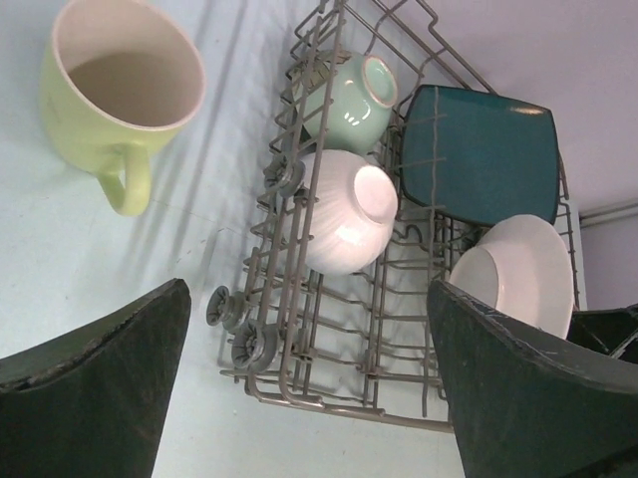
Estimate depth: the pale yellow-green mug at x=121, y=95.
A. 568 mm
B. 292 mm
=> B.
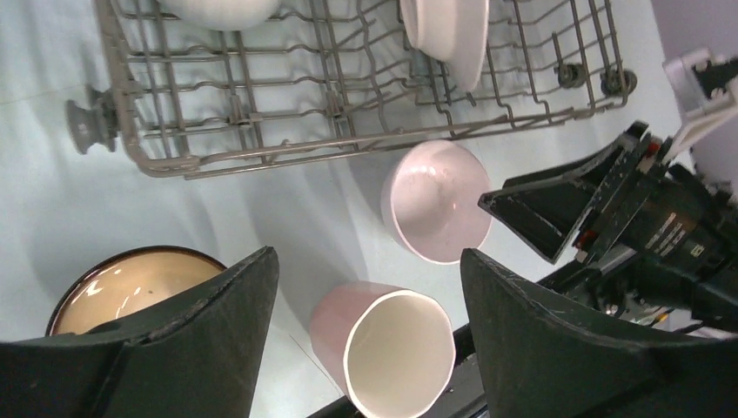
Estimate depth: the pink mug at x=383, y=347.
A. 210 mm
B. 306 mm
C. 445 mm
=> B.
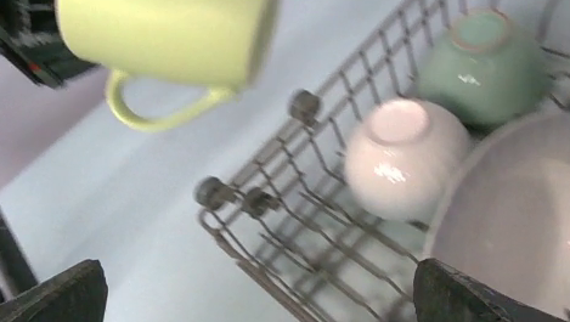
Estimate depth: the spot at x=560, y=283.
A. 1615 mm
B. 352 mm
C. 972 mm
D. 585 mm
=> B.
